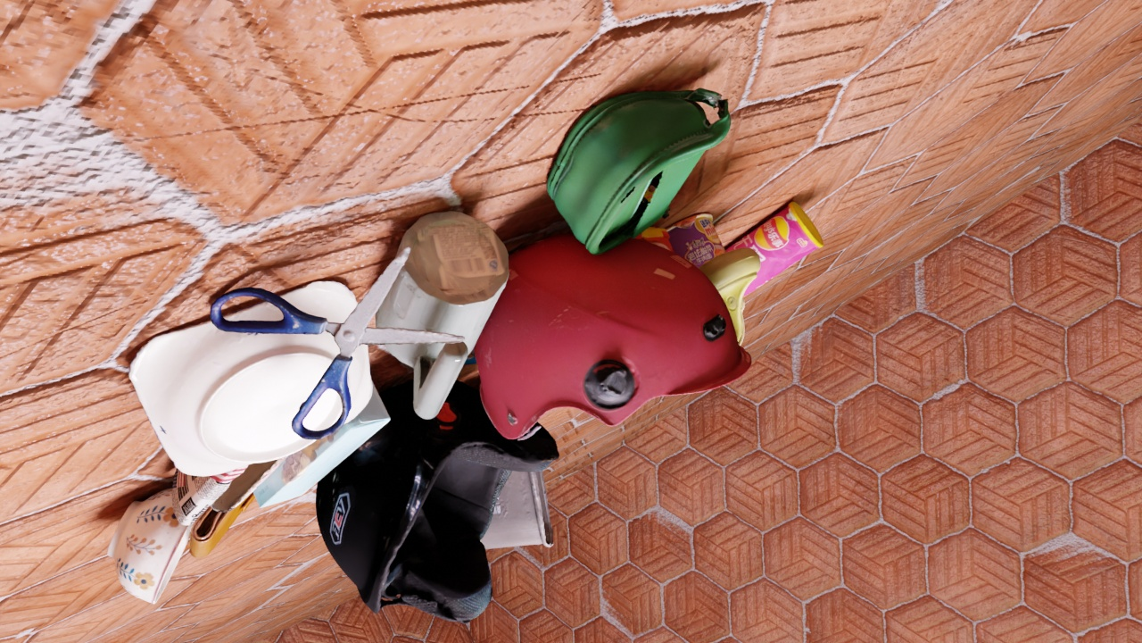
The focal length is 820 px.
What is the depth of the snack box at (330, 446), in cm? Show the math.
Edges: (260, 507), (384, 406)
True size ≈ 15.1 cm
Size in the image = √((384 − 260)² + (507 − 406)²) = 160 px
Distance from the camera = focal length × true size ÷ size in the image = 820 × 15.1 ÷ 160 = 77.4 cm
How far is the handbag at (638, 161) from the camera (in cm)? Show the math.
Edges: (715, 92), (589, 252)
True size ≈ 15.4 cm
Size in the image = √((715 − 589)² + (252 − 92)²) = 204 px
Distance from the camera = focal length × true size ÷ size in the image = 820 × 15.4 ÷ 204 = 61.9 cm
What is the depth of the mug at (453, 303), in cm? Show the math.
Edges: (498, 237), (413, 409)
True size ≈ 14.2 cm
Size in the image = √((498 − 413)² + (409 − 237)²) = 192 px
Distance from the camera = focal length × true size ÷ size in the image = 820 × 14.2 ÷ 192 = 60.6 cm
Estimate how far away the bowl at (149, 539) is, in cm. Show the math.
Edges: (171, 489), (123, 586)
True size ≈ 10.8 cm
Size in the image = √((171 − 123)² + (586 − 489)²) = 108 px
Distance from the camera = focal length × true size ÷ size in the image = 820 × 10.8 ÷ 108 = 82.0 cm
